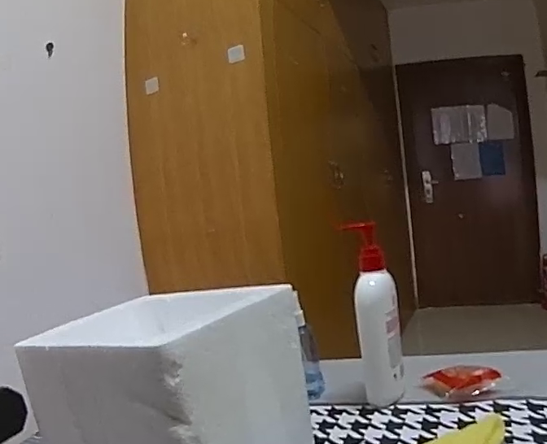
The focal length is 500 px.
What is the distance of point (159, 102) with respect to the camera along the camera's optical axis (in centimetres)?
183.1

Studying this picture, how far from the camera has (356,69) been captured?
9.396 ft

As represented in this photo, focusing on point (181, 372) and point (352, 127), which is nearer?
point (181, 372)

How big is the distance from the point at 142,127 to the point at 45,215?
54.6 centimetres

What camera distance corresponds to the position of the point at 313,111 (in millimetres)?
2091

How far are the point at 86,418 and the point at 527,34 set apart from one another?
4172 millimetres

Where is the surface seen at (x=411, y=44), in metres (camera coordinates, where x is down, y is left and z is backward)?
(-1.529, -1.057, -3.895)

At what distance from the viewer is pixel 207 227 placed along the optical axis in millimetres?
1782

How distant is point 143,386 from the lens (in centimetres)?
28.7

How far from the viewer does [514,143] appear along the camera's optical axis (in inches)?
141.55

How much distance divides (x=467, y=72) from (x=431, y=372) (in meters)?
3.726

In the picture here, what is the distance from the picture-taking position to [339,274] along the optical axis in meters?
2.215

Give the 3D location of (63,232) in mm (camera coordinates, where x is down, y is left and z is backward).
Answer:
(0, 697, -1550)

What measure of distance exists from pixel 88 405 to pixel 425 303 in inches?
154.79

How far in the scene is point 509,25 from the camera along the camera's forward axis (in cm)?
355.3

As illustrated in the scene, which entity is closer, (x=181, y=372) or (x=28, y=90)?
(x=181, y=372)

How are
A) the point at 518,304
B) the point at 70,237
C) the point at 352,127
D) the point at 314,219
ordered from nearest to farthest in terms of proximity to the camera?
the point at 70,237 → the point at 314,219 → the point at 352,127 → the point at 518,304

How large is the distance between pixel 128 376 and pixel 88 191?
1.502 meters

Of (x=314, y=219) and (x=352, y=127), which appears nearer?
(x=314, y=219)

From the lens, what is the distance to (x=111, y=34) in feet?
5.956

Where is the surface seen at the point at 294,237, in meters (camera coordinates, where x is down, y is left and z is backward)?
(0.054, -0.074, -1.786)

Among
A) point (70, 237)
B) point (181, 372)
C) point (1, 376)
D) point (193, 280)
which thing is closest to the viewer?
point (181, 372)

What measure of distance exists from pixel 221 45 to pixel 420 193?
2.644 metres
